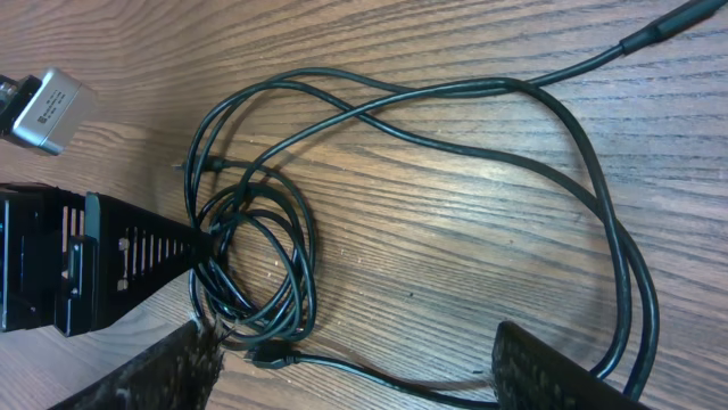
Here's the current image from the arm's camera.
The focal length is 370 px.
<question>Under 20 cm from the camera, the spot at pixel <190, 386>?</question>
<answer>yes</answer>
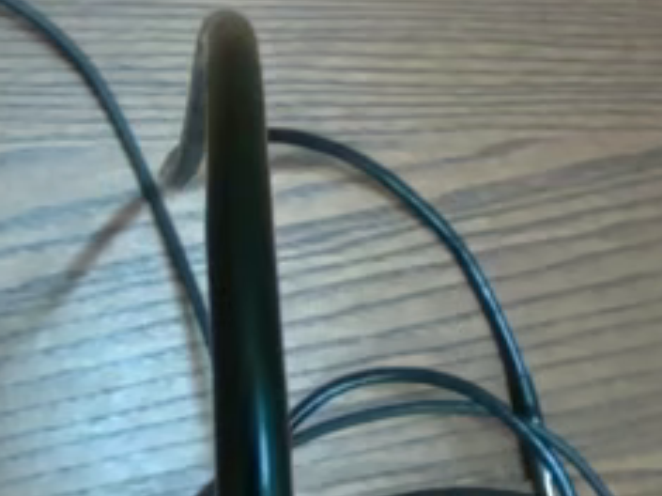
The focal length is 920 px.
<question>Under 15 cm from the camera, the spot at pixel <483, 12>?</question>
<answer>no</answer>
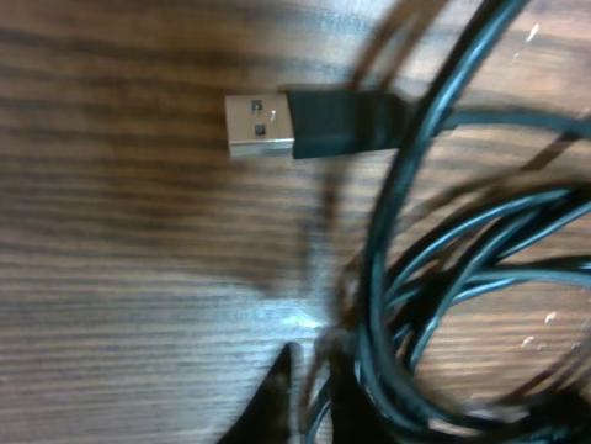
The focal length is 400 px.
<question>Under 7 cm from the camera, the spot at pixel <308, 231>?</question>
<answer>no</answer>
